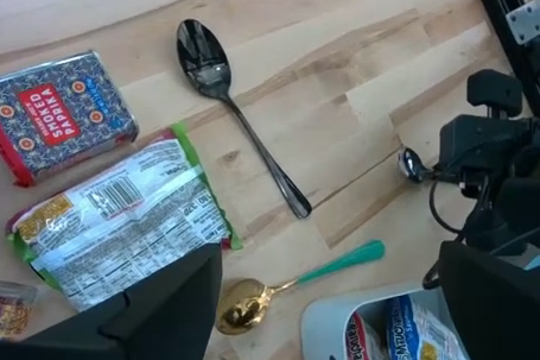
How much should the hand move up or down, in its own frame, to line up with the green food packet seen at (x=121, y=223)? The up/down move of the end effector in its own frame that lines it up with the green food packet seen at (x=121, y=223) is 2 in down.
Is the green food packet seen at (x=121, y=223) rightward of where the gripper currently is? no
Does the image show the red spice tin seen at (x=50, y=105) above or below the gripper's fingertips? In the image, the red spice tin seen at (x=50, y=105) is above the gripper's fingertips.
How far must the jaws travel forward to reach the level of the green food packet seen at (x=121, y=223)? Approximately 6 in.
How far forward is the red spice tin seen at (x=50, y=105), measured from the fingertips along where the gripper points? 6 in ahead.
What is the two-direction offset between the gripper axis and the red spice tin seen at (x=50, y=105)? Aligning the claw with the red spice tin seen at (x=50, y=105) in gripper coordinates takes 7 in left and 1 in up.
